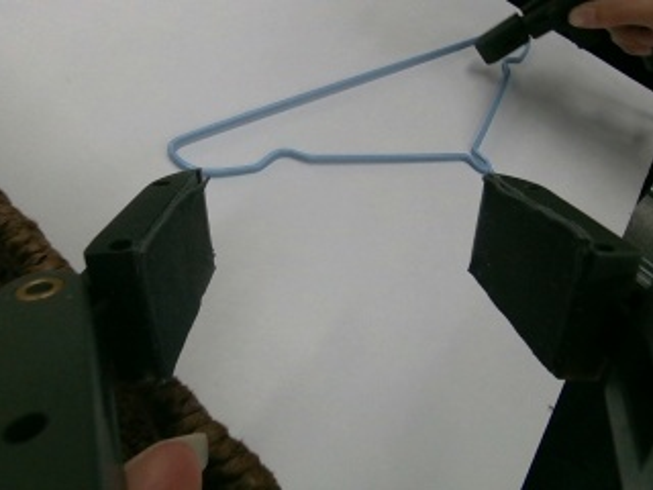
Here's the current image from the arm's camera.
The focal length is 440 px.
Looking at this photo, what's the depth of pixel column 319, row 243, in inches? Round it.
10 inches.
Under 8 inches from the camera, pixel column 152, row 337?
yes
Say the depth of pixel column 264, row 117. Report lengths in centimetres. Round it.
It's roughly 31 centimetres from the lens.
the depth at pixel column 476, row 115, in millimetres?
376 millimetres from the camera.
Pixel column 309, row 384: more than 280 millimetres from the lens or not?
no
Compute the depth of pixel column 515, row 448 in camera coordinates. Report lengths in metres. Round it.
Maybe 0.23 metres.
